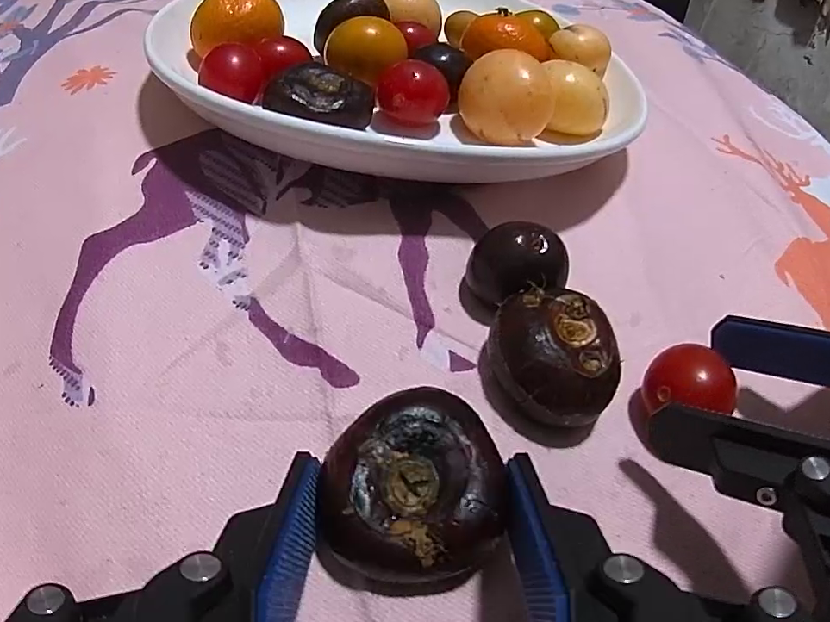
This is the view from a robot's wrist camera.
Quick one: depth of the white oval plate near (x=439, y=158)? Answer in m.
approximately 0.16 meters

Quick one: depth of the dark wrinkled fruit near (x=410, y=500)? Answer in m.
approximately 0.11 meters

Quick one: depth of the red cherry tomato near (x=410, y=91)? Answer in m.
approximately 0.20 meters

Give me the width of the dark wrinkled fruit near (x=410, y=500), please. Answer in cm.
approximately 4 centimeters

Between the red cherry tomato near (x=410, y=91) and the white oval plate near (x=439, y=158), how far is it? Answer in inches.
approximately 2 inches

